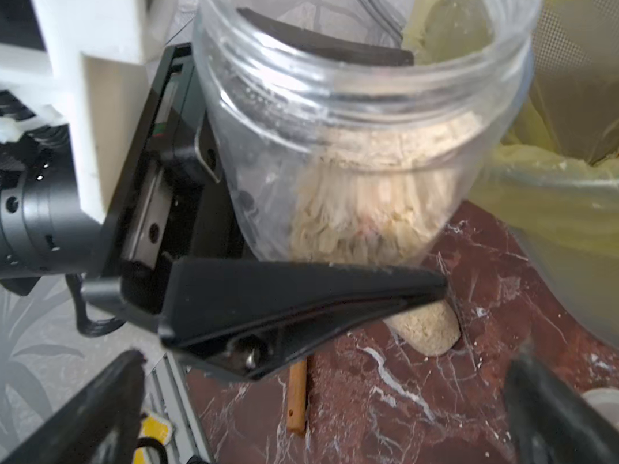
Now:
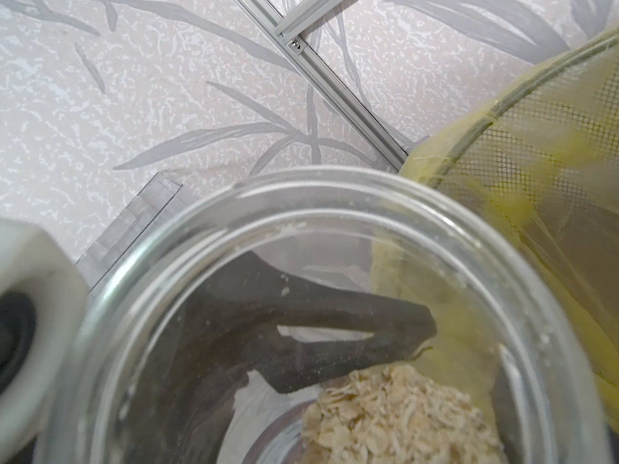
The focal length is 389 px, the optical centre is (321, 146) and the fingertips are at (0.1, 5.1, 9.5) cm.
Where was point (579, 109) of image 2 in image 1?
out of view
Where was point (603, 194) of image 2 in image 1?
[573, 26]
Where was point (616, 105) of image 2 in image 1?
out of view
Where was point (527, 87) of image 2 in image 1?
out of view
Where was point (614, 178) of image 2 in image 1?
[584, 13]
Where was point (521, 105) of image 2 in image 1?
out of view
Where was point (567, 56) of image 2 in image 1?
out of view
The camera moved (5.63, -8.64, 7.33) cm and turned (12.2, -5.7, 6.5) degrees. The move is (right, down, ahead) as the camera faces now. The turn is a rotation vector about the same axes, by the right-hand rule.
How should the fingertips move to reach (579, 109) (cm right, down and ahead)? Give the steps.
Match in image 1: out of view, so can't triangulate
Estimated depth ≈ 25.0 cm
Right of the camera ≈ 16.6 cm
Down from the camera ≈ -2.2 cm
Offset = (right, down, depth) - fingertips = (16.6, -2.2, 25.0) - (0.1, 5.1, 9.5) = (16.5, -7.3, 15.5) cm
Would closing now pinch that exact spot? no
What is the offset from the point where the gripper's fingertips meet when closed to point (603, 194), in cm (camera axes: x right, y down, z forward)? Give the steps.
Match in image 1: (573, 26)
Lens distortion: small, but non-square pixels can throw off triangulation
Estimated depth ≈ 27.5 cm
Right of the camera ≈ 20.0 cm
Down from the camera ≈ 3.2 cm
Offset = (right, down, depth) - fingertips = (20.0, 3.2, 27.5) - (0.1, 5.1, 9.5) = (19.9, -1.9, 18.0) cm
Would closing now pinch that exact spot? no
